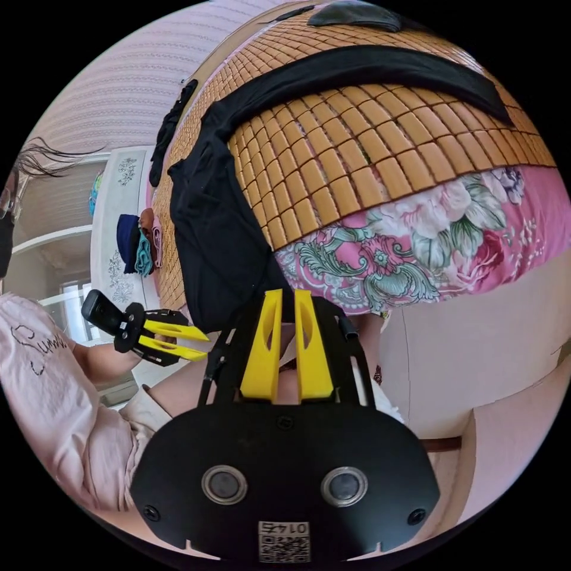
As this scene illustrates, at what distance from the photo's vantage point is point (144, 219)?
731 mm

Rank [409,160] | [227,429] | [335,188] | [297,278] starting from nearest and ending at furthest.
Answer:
[227,429]
[409,160]
[335,188]
[297,278]

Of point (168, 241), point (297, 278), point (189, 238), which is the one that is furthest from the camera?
point (168, 241)

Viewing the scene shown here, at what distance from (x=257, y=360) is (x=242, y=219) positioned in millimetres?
294

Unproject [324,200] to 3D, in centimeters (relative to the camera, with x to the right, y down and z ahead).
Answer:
(5.1, -11.6, 19.8)

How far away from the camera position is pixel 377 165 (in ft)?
0.470

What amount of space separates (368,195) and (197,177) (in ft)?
1.390

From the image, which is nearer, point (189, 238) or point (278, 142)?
point (278, 142)

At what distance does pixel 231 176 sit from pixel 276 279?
249 millimetres

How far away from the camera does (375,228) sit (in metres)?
0.172

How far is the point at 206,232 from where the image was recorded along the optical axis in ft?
1.294

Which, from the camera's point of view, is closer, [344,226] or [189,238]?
[344,226]

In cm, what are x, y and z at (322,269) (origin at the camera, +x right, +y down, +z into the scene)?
(5.2, -2.9, 23.2)

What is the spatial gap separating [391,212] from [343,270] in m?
0.097

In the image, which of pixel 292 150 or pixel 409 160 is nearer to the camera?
pixel 409 160

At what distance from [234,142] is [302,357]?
467mm

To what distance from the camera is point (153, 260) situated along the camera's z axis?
33.80 inches

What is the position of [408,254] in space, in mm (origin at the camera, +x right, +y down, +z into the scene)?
(139, -40, 158)

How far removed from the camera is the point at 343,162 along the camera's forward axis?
0.168 meters

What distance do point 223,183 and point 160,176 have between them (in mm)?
1117

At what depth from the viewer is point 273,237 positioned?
265mm

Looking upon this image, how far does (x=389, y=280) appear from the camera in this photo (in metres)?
0.188

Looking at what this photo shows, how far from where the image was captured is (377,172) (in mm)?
146
